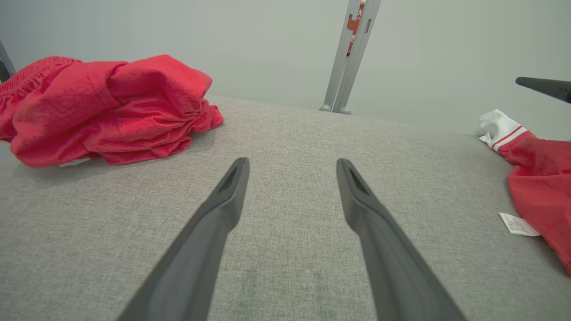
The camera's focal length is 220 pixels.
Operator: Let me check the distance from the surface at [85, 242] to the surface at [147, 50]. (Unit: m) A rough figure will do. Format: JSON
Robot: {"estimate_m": 0.64}
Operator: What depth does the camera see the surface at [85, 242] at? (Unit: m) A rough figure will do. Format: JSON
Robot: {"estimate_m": 0.16}
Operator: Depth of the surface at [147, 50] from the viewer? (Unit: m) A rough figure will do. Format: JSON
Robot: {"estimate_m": 0.62}
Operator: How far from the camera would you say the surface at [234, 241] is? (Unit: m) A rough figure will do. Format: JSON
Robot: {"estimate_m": 0.17}
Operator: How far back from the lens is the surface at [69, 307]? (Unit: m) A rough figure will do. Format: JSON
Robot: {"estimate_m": 0.13}
